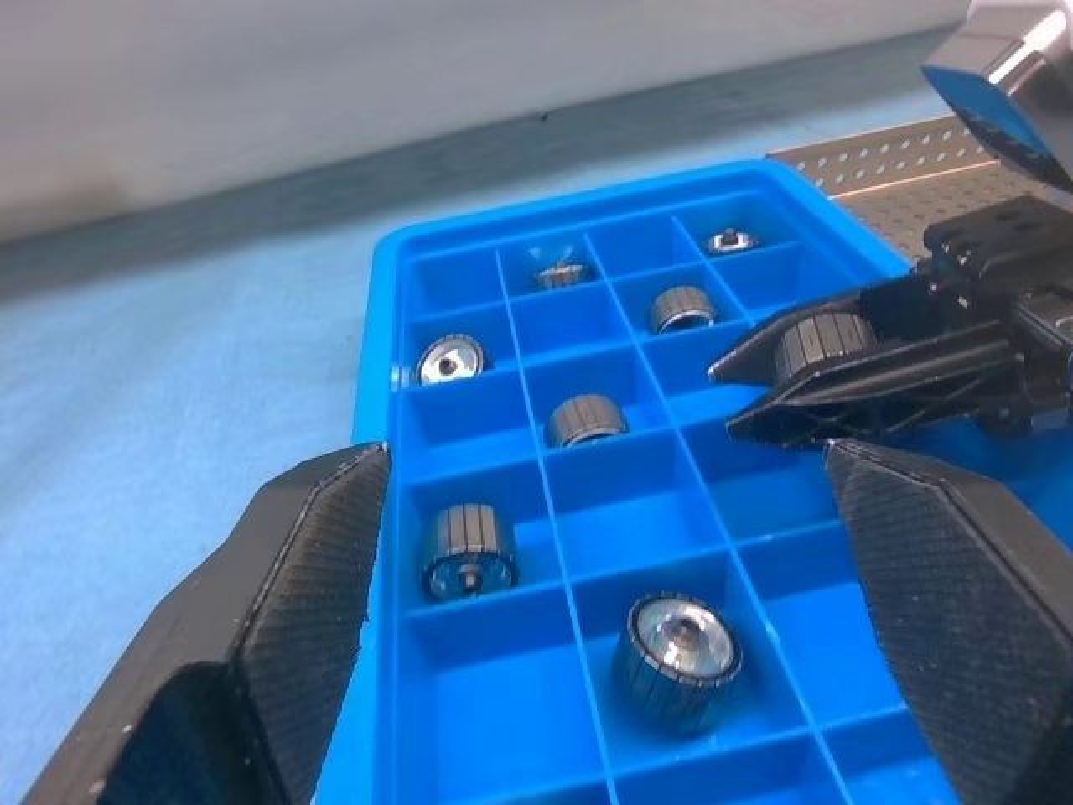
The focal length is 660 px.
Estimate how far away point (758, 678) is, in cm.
19.2
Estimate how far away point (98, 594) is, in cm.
28.5
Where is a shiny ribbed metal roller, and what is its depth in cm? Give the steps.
Pixel: (676, 661)
Edge pixels: (653, 723), (699, 600)
Apparent span = √((699 − 653)² + (723 − 600)²) = 131 px
True span ≈ 3.7 cm
Distance from the camera = focal length × true span / apparent span = 660 × 3.7 / 131 = 18.6 cm
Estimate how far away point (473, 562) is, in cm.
22.1
